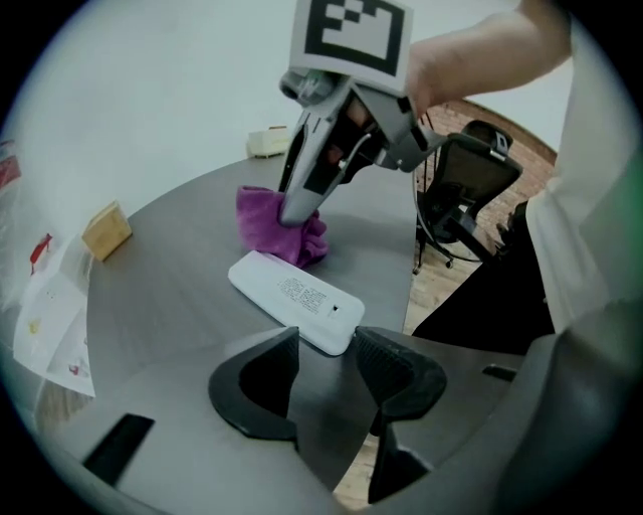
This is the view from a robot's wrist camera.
Query: Do you think the spot at pixel (333,218) or the spot at pixel (233,194) is closer to the camera?
Result: It's the spot at pixel (333,218).
Query: Camera-wise, the spot at pixel (287,292) or the spot at pixel (373,347), which is closer?
Result: The spot at pixel (373,347) is nearer the lens.
Query: Checking: how far is the spot at pixel (238,134) from the spot at pixel (333,218)?
Result: Roughly 30.0 inches.
Query: Depth estimate for the spot at pixel (238,134), please.
Result: Close to 22.2 inches.
